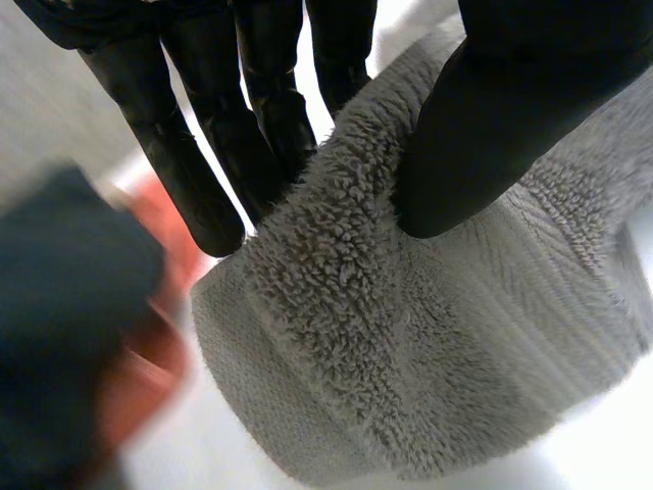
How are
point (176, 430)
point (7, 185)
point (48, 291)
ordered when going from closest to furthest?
point (48, 291), point (176, 430), point (7, 185)

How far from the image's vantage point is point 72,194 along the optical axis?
0.32 metres

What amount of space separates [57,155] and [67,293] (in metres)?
0.48

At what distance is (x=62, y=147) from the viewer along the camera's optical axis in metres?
0.57

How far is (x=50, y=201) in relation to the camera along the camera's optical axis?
1.002ft

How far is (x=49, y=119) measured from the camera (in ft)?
1.81

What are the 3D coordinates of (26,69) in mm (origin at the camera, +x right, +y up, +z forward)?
(-394, 234, 519)

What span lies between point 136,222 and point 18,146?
0.40m

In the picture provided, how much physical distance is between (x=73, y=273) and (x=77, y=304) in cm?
2.0

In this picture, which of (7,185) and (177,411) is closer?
(177,411)

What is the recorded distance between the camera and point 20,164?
556 mm

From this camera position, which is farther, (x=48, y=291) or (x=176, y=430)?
(x=176, y=430)

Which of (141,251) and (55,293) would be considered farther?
(141,251)

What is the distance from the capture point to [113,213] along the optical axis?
290 mm

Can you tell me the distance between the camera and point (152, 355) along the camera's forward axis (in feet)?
0.84

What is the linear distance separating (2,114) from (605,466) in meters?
0.71

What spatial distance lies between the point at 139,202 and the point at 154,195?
19mm

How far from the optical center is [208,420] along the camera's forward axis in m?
0.24

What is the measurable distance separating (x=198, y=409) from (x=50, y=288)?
0.356 ft

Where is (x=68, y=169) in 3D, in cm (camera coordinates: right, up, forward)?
(-21.8, 6.6, 33.5)

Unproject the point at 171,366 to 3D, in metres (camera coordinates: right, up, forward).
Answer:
(-0.101, -0.077, 0.259)

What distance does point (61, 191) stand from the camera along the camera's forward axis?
0.32m

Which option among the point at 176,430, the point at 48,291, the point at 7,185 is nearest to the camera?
the point at 48,291
